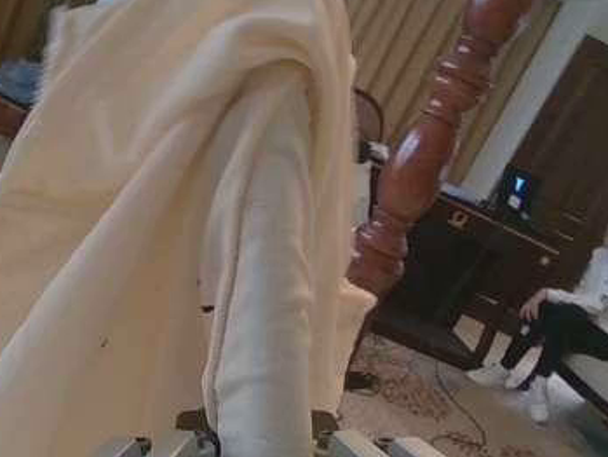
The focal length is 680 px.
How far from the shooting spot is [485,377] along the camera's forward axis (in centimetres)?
368.5

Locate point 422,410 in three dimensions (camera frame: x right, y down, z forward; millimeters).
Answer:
(495, 773, 2929)

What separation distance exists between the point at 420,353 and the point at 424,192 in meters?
2.808

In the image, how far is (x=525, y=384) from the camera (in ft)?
12.469

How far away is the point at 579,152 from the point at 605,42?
2.318 ft

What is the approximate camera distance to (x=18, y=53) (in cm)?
457.6

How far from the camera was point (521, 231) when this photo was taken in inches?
138.59

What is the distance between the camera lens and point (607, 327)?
3.729m

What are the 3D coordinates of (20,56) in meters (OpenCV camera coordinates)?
(-1.965, -1.195, 4.584)

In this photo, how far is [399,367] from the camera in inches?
129.54

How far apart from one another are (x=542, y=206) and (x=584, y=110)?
0.665m

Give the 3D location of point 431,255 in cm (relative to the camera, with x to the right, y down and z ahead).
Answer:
(64.1, 14.3, 360.3)

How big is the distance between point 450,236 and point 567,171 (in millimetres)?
1683

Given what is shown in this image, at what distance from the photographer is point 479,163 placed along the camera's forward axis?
5.171m

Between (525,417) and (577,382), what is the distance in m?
0.355

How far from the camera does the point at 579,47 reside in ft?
15.198

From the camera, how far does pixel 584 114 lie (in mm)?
4748
